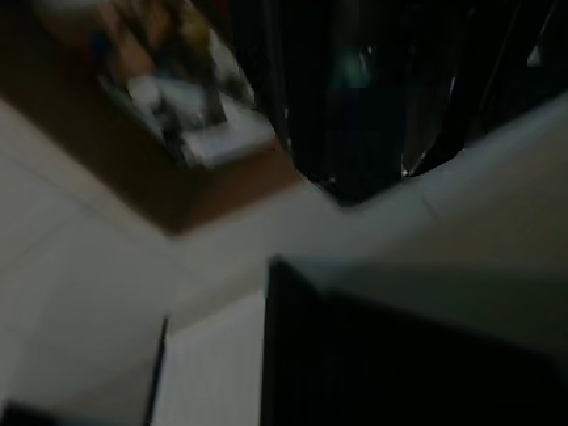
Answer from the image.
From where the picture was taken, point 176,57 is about 76.0 centimeters away.
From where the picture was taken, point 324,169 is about 8.0 centimeters away.
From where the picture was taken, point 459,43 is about 6.6 centimeters away.
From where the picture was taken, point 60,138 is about 69.6 centimeters away.
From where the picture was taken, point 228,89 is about 76.5 centimeters away.
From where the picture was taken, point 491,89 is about 6.9 centimeters away.
